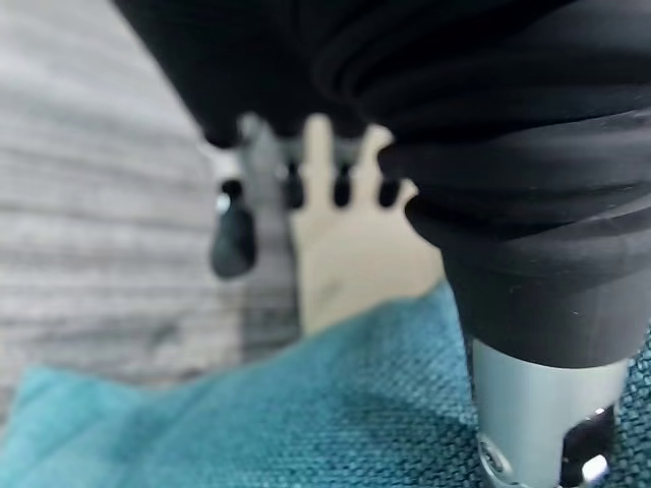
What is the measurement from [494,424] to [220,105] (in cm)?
11.0

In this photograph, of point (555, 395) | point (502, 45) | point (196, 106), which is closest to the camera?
point (502, 45)

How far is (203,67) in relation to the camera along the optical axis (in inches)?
3.04

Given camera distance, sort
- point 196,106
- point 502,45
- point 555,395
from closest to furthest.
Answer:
point 502,45 → point 555,395 → point 196,106

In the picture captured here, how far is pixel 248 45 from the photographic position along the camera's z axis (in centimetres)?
7.0

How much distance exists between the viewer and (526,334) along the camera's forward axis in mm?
63

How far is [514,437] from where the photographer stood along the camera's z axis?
72 millimetres

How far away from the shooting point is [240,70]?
0.08 meters

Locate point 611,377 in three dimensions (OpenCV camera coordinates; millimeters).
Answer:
(55, 23, 63)

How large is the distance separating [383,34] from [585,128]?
3.4cm

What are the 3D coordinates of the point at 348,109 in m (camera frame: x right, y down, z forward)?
(0.005, -0.046, 0.097)

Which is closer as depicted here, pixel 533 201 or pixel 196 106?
pixel 533 201

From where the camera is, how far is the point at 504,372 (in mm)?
69

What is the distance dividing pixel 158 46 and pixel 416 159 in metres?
0.06

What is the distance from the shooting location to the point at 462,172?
0.180 ft

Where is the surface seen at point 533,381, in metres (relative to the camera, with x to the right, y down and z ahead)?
(0.041, 0.025, 0.066)

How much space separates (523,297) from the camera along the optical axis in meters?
0.06

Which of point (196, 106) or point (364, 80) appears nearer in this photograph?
point (364, 80)

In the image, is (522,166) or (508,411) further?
(508,411)

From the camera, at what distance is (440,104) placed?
0.179 ft

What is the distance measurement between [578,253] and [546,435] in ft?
0.14

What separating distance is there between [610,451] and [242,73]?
12.3cm

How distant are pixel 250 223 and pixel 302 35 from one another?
0.11m
